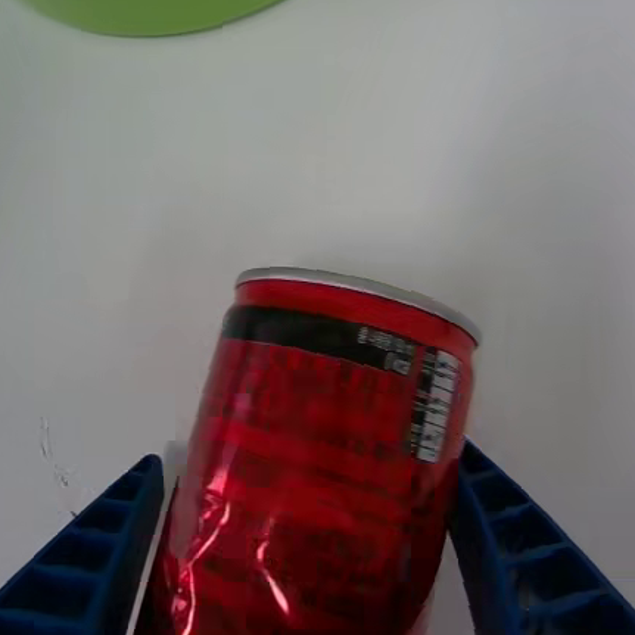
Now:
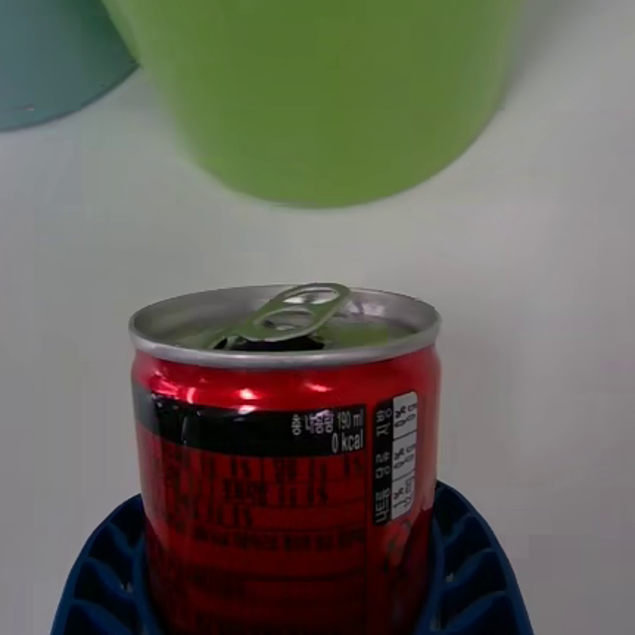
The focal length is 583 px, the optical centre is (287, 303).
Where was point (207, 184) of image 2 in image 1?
[33, 22]
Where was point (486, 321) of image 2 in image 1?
[395, 148]
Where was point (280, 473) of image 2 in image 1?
moved
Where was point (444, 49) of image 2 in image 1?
out of view
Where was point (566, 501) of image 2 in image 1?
[505, 355]
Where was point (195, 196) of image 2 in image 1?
[19, 39]
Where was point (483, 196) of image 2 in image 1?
out of view
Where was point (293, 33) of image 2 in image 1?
out of view
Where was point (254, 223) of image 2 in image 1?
[96, 63]
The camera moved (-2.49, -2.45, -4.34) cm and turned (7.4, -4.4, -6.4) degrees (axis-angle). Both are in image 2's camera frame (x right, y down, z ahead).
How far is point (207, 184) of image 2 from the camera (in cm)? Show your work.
Match in image 1: (33, 22)
Lens distortion: small
With the camera's turn undone = (33, 22) rotated by (-7.4, 4.4, 6.4) degrees = (122, 94)
Shift in y = 94 − 184 = -90 px
Pixels from centre = 94 − 303 = -209 px
Depth = (focal length × move down − pixels from centre × move ahead) ÷ shift = (583 × (-2.45) − (-209) × (-4.34)) ÷ (-90) = (-1428.35 − 907.06) ÷ (-90) = -2335.41 ÷ (-90) = 25.9 cm
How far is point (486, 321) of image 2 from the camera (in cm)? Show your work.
Match in image 1: (395, 148)
Lens distortion: small
With the camera's turn undone = (395, 148) rotated by (-7.4, 4.4, 6.4) degrees = (451, 239)
Shift in y = 239 − 321 = -82 px
Pixels from centre = 239 − 303 = -64 px
Depth = (focal length × move down − pixels from centre × move ahead) ÷ shift = (583 × (-2.45) − (-64) × (-4.34)) ÷ (-82) = (-1428.35 − 277.76) ÷ (-82) = -1706.11 ÷ (-82) = 20.8 cm
